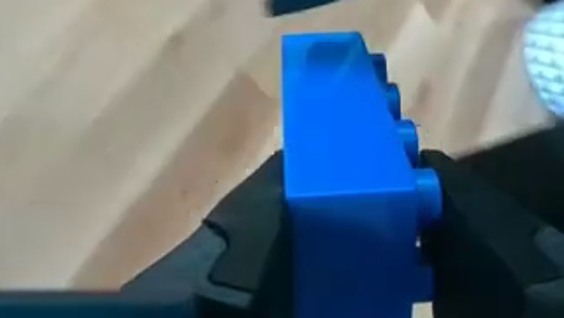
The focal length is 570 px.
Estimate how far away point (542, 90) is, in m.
0.593
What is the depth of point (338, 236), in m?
0.084
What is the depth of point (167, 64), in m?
0.316
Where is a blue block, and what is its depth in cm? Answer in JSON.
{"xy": [362, 199], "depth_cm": 8.3}
